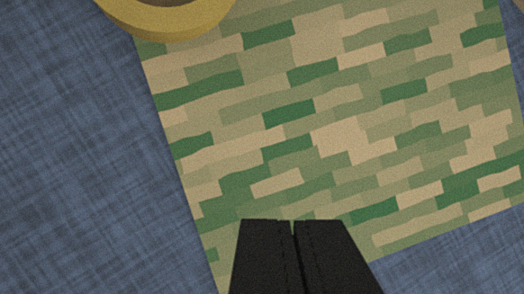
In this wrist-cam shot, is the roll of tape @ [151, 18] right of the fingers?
Nope.
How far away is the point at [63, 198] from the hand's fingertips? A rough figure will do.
231mm.
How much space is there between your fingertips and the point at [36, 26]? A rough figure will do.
247mm.
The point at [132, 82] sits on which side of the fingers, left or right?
Left.
